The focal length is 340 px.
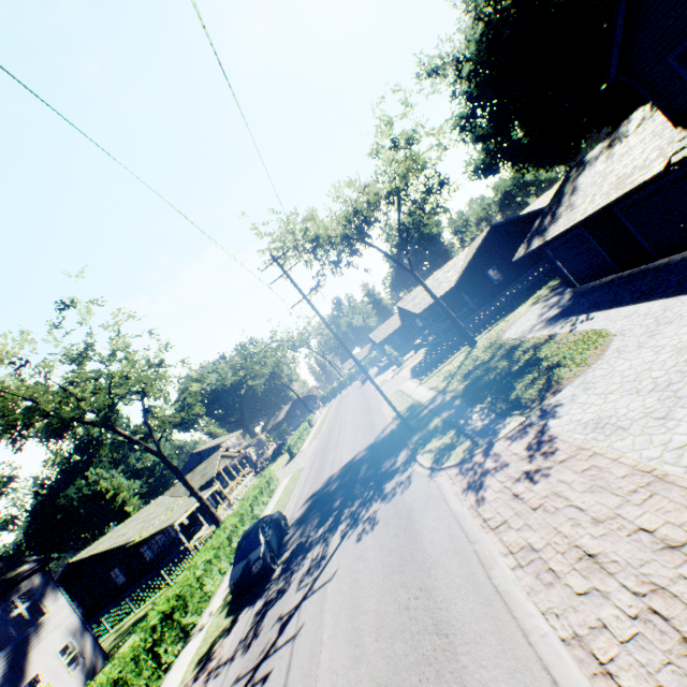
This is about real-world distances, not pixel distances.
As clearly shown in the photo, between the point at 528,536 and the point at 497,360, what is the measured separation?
13063 millimetres

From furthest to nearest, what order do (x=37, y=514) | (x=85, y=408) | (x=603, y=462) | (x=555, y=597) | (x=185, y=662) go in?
(x=37, y=514) → (x=85, y=408) → (x=185, y=662) → (x=603, y=462) → (x=555, y=597)

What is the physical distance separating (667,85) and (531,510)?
1357cm

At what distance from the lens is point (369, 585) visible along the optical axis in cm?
899

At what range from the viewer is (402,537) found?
9938mm

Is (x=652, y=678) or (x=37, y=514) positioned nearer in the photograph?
(x=652, y=678)

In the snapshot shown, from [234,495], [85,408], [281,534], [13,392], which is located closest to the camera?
[281,534]

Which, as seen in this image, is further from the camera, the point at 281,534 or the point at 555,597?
the point at 281,534

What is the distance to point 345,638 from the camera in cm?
792

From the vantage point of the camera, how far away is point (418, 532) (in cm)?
955

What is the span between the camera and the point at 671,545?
4.86 m

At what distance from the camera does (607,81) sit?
1155 centimetres

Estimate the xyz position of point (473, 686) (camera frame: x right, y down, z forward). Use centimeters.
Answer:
(193, 508, 509)

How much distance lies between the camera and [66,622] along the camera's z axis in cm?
2019

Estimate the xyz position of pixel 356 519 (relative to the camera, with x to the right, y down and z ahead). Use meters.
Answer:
(0.52, 6.79, 13.30)

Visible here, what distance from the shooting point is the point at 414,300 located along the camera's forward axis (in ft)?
117

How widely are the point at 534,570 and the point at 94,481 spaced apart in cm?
8114

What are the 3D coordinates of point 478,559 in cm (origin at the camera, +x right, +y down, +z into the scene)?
(281, 451, 716)

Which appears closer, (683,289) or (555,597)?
(555,597)

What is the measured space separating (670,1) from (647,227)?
7630mm

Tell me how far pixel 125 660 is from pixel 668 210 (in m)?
25.8

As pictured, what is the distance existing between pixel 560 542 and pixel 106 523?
83.4 m

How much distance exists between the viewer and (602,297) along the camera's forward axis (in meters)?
15.7
